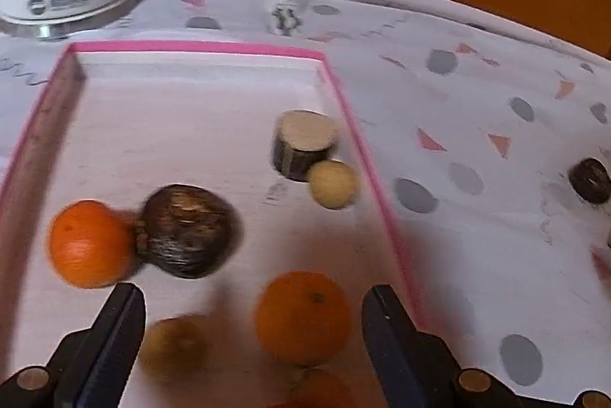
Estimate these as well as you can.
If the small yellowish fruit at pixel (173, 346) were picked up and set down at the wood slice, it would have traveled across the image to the right.
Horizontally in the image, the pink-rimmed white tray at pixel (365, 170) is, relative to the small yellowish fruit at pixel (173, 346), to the right.
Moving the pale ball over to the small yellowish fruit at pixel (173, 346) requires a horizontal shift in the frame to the left.
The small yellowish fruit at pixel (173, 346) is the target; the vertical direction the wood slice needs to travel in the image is down.
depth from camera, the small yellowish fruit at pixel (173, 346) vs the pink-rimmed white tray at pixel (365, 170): closer
